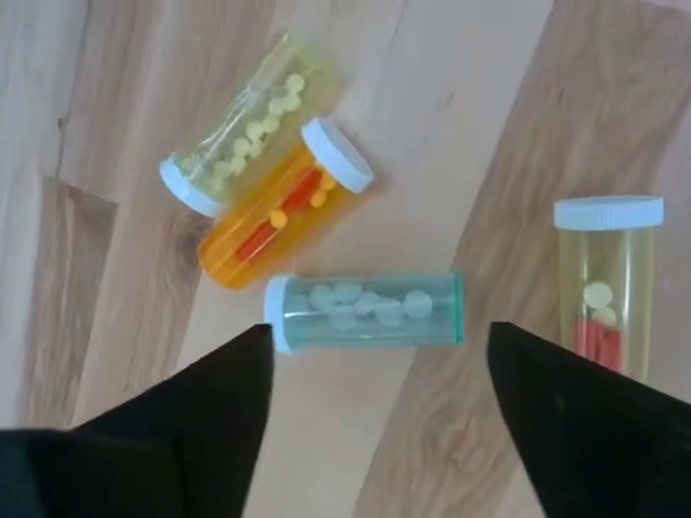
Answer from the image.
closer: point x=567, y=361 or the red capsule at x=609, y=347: Point x=567, y=361.
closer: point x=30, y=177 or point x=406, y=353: Point x=406, y=353.
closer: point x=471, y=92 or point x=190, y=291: Point x=471, y=92.
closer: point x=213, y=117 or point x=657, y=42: Point x=657, y=42.
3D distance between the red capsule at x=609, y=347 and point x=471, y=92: 9.2 cm.
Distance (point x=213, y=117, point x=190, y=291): 6.8 cm.
